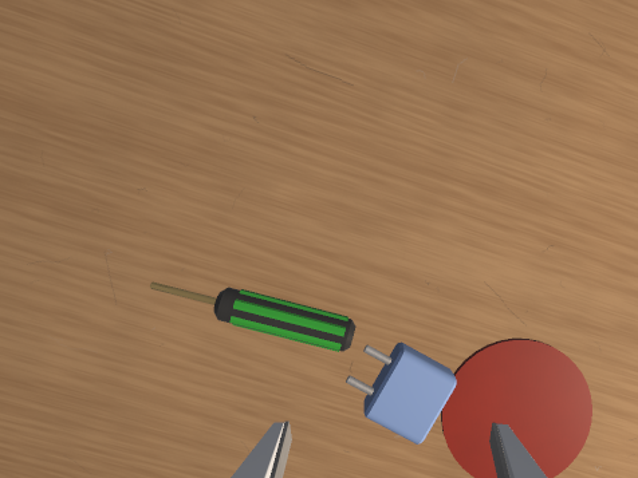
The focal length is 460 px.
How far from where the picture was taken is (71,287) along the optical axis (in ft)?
0.88

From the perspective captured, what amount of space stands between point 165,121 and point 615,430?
30.5 cm

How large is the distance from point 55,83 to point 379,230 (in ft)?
0.59

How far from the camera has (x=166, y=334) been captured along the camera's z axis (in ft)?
0.86

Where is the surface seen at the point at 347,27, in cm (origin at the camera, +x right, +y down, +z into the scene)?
(1.8, -11.1, 25.0)

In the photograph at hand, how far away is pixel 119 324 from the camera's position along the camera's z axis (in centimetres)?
26.5

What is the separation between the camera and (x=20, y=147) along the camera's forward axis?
0.27 metres

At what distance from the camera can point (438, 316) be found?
248 mm

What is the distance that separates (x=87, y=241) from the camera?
26.5 centimetres

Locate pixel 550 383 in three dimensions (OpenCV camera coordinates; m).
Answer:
(0.131, 0.082, 0.238)

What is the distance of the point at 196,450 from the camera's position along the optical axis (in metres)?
0.26

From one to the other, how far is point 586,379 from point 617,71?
175mm

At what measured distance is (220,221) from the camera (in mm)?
258

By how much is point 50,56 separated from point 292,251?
155 mm
